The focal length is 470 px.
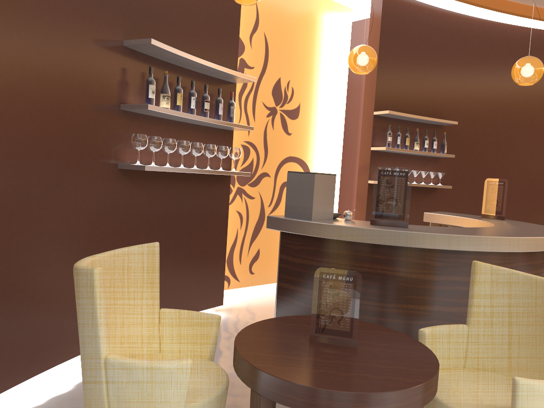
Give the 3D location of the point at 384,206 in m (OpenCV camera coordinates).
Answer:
(0.78, 0.02, 3.29)

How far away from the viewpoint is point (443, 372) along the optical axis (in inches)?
94.0

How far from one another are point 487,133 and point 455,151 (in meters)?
0.63

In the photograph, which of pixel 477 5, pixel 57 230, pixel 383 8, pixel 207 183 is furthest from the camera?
pixel 477 5

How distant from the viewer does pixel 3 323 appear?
2587 millimetres

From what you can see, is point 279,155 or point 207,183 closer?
point 207,183

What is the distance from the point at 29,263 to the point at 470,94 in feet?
20.1

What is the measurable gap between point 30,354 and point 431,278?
8.26ft

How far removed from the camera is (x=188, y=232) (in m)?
4.14

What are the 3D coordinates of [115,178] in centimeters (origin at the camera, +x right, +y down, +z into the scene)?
(-112, -18, 336)

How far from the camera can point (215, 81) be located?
426cm

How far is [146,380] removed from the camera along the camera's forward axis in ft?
5.78

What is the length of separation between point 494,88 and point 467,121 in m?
0.66

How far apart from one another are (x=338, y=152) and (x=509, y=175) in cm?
262

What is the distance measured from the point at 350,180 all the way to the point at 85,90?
189 inches

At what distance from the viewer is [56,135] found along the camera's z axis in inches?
112

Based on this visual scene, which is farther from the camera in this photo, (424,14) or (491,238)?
(424,14)

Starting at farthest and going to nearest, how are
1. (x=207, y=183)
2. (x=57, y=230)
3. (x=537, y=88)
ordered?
(x=537, y=88), (x=207, y=183), (x=57, y=230)

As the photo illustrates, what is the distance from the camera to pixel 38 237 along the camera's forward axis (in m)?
2.78

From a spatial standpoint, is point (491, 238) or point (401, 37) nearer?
point (491, 238)

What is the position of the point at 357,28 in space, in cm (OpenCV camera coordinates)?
(129, -264, 711)

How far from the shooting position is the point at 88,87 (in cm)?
306

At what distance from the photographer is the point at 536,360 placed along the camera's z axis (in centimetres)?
230
